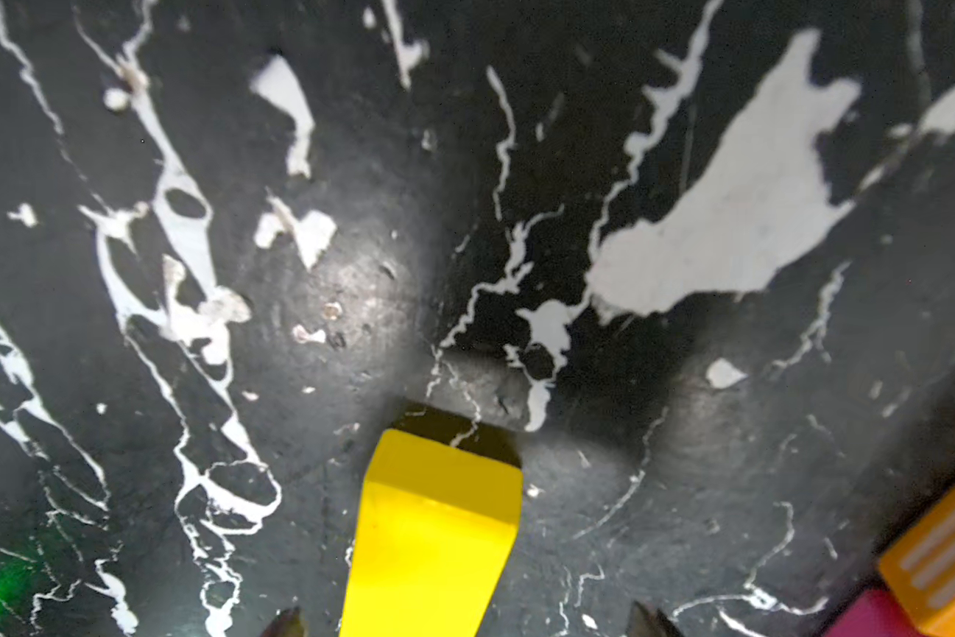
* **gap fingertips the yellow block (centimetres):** 1.5
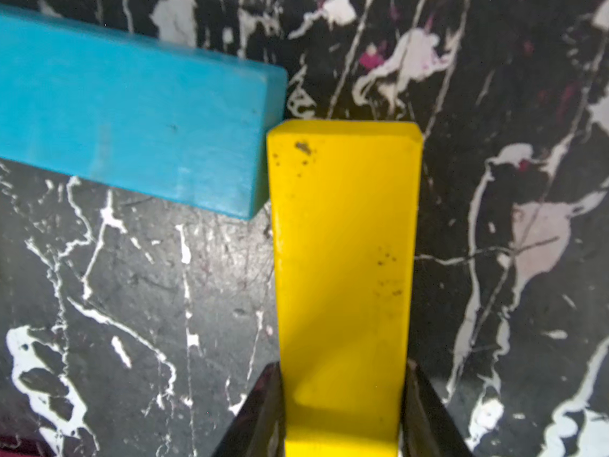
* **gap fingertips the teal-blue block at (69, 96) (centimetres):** 9.0
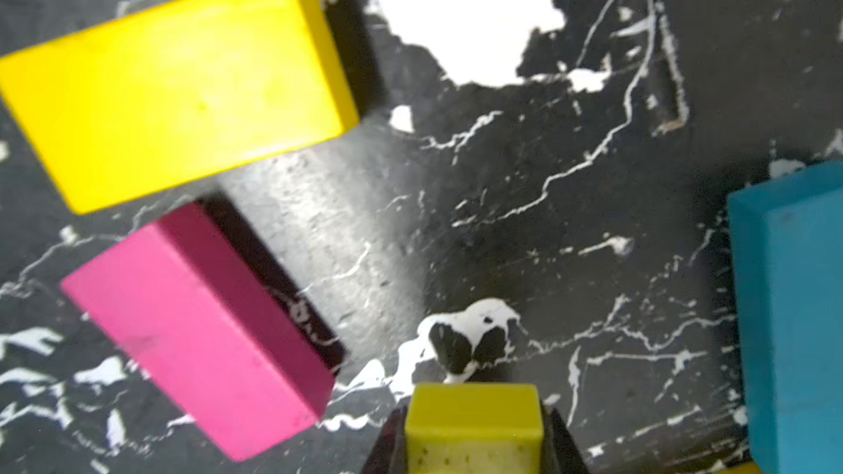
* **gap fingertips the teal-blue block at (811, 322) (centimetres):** 8.6
